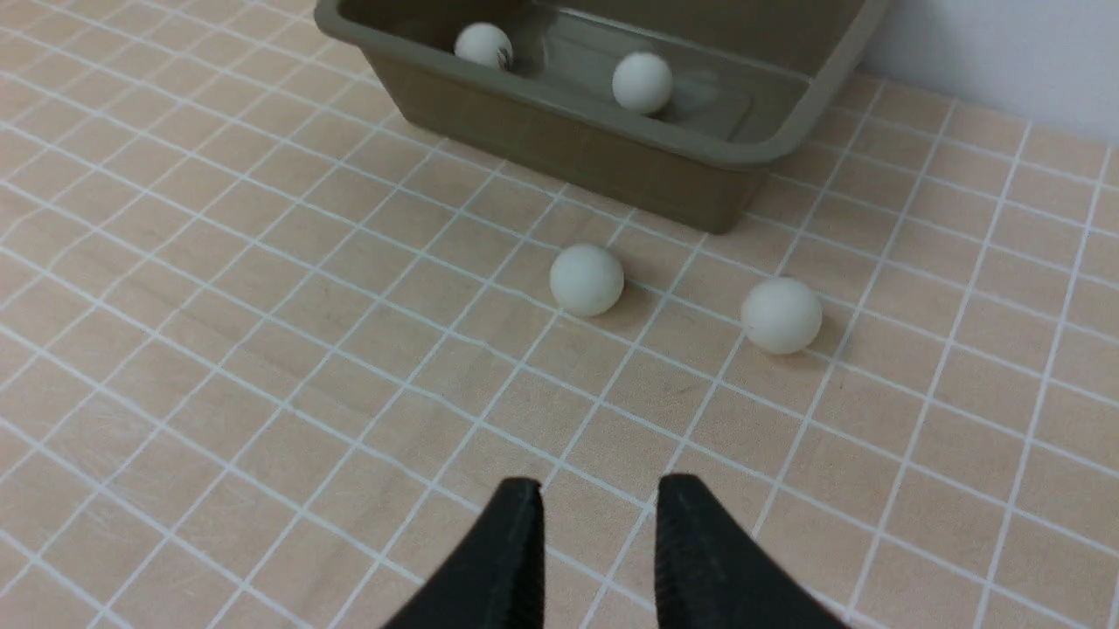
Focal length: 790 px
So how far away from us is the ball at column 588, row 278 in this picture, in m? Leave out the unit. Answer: 0.42
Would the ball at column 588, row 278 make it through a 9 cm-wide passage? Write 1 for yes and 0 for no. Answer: 1
